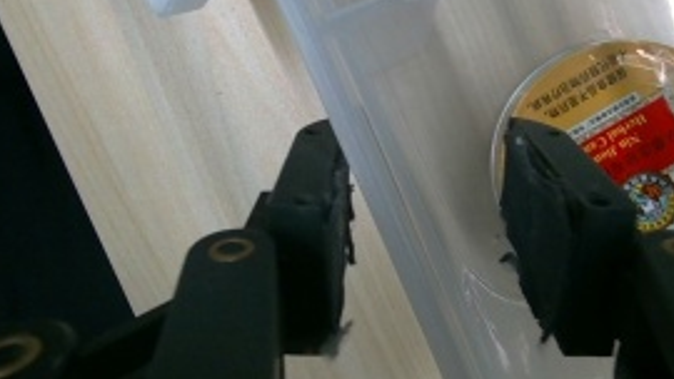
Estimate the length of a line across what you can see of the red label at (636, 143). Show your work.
Physical size ≈ 1.6 cm
Edges: (623, 120), (651, 170)
Apparent size = √((651 - 623)² + (170 - 120)²) = 57 px
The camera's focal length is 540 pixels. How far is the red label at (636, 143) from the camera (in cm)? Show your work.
Distance = focal length · physical size / apparent size = 540 · 1.6 / 57 = 15.2 cm
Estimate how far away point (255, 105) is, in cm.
17.8
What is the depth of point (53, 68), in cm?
18.1
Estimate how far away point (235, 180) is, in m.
0.179
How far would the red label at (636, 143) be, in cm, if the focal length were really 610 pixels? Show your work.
Distance = focal length · physical size / apparent size = 610 · 1.6 / 57 = 17.1 cm
